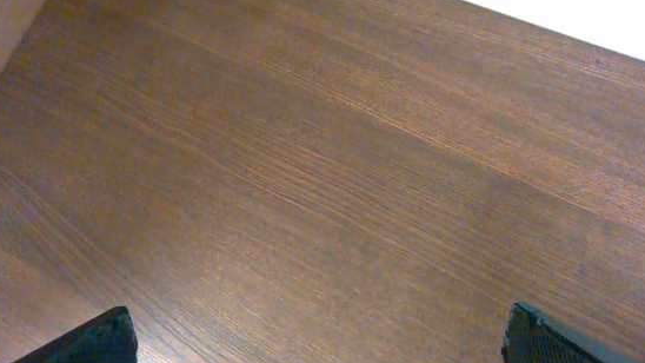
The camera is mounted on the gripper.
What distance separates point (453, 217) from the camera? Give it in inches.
around 13.2 in
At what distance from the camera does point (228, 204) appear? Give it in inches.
around 14.4 in
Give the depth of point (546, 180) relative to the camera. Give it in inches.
around 13.1 in
